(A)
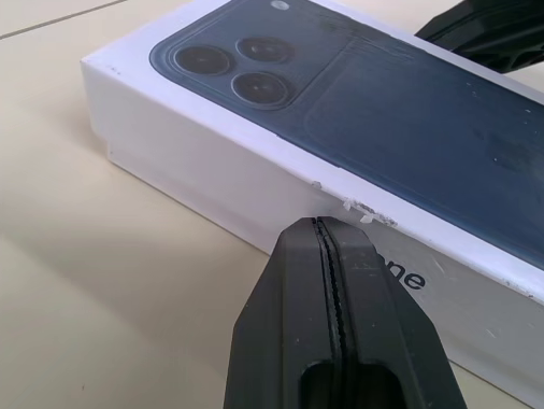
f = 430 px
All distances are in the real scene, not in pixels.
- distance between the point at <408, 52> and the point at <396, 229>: 8 centimetres
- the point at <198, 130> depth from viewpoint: 10 centimetres
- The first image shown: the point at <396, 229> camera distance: 9 centimetres
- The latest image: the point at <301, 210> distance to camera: 10 centimetres
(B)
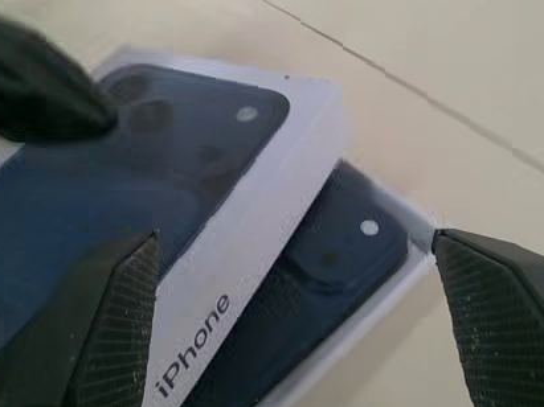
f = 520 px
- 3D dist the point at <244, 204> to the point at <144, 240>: 6 centimetres
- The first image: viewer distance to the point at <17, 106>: 15 centimetres
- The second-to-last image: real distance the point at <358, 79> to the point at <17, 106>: 12 centimetres
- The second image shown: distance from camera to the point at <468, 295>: 9 centimetres
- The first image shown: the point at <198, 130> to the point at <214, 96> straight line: 1 centimetre
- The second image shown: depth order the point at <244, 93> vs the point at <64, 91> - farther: the point at <244, 93>
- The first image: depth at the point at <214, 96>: 11 centimetres
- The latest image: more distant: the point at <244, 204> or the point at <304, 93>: the point at <304, 93>
